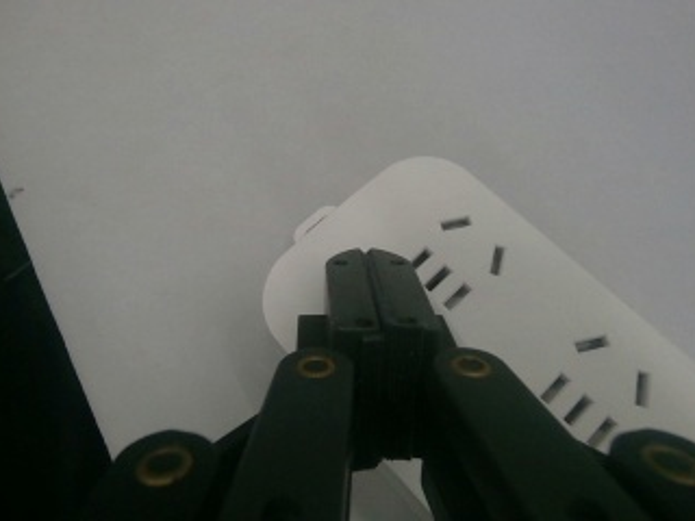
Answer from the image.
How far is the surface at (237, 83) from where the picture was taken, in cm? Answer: Roughly 17.4 cm from the viewpoint.
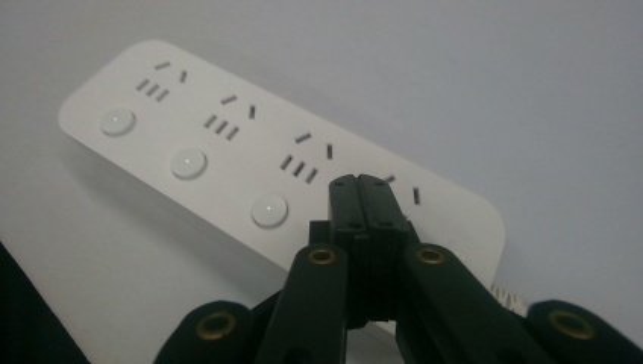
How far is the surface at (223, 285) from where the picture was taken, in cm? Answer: Roughly 15.1 cm from the viewpoint.
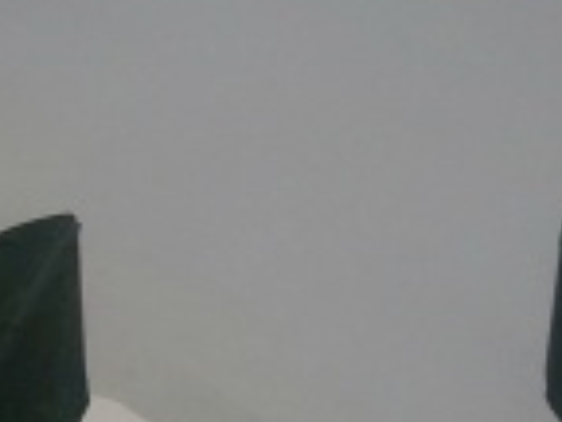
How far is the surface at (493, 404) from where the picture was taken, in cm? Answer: Roughly 25.2 cm from the viewpoint.
